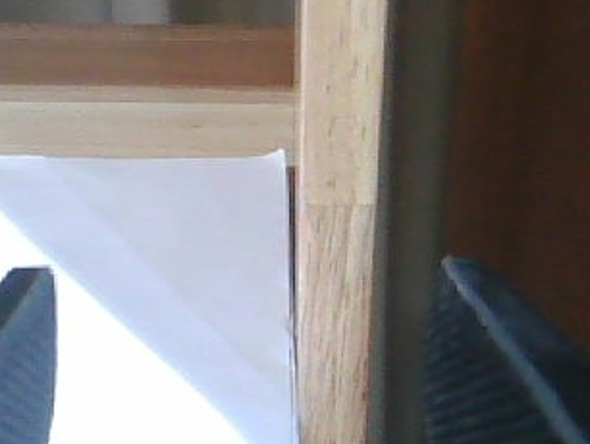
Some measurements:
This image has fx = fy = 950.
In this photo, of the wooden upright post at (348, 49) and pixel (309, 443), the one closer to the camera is the wooden upright post at (348, 49).
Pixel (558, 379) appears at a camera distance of 9.4 cm.
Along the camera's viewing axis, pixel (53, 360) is 12.4 cm out.
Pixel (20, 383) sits 10.4 cm from the camera.
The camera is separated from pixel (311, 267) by 20.3 cm.
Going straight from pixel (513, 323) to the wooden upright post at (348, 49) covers 8.5 cm.
